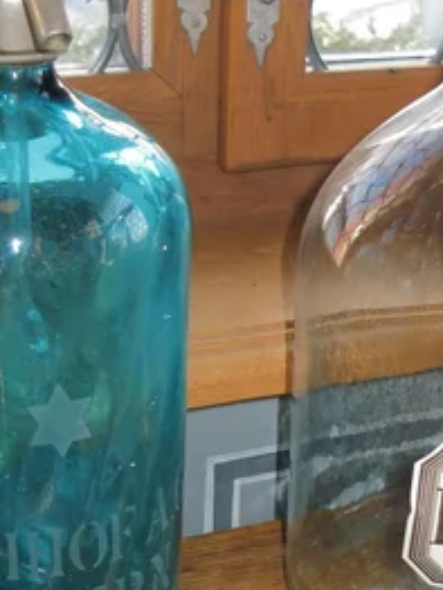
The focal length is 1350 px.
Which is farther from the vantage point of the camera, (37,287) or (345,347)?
(345,347)

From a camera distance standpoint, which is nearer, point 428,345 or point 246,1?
point 428,345

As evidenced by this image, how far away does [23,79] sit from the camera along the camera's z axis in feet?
1.51

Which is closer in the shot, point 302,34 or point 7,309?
point 7,309

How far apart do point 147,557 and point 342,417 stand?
0.15 meters

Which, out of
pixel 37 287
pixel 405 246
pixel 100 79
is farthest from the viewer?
pixel 100 79

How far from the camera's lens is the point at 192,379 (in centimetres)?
69

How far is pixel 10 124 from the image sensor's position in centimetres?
46

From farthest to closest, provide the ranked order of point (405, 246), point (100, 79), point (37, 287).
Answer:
point (100, 79) → point (405, 246) → point (37, 287)

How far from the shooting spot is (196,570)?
0.65m

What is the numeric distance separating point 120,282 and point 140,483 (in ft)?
0.26

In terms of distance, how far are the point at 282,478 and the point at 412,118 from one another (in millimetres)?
275

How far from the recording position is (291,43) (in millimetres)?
821

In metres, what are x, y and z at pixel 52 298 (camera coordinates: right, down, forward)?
(-0.06, 0.00, 0.48)

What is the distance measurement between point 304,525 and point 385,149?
0.18 m

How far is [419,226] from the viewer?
1.88 ft

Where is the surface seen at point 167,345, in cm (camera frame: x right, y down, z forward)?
(-2, 2, 50)

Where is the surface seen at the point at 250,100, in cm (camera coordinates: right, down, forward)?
(2, -11, 82)

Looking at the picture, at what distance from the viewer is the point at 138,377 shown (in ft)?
1.65

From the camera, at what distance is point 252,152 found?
83 centimetres

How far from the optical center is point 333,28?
869 millimetres

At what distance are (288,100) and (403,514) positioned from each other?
30cm

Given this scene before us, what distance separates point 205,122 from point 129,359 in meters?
0.36
